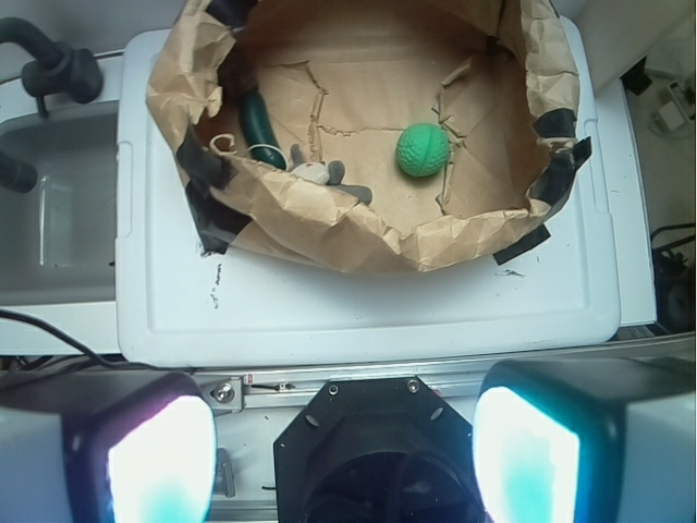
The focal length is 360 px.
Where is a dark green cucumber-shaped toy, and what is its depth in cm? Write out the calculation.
Position in the image: (259, 124)
Opposite edges: (244, 138), (272, 128)
Apparent size = sqrt((272 - 244)**2 + (138 - 128)**2) = 30 px
Real size ~ 2.4 cm
Depth = focal length * real size / apparent size = 360 * 2.4 / 30 = 28.8 cm
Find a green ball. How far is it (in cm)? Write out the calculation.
Position in the image: (424, 148)
Opposite edges: (395, 150), (449, 150)
Apparent size = 449 - 395 = 54 px
Real size ~ 4.0 cm
Depth = focal length * real size / apparent size = 360 * 4.0 / 54 = 26.7 cm
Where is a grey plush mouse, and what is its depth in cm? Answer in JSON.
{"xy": [317, 170], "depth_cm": 26.5}
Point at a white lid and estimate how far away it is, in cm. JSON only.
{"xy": [359, 311], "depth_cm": 29.2}
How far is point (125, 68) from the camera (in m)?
0.321
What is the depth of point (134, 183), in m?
0.307
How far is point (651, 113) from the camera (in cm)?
30.1
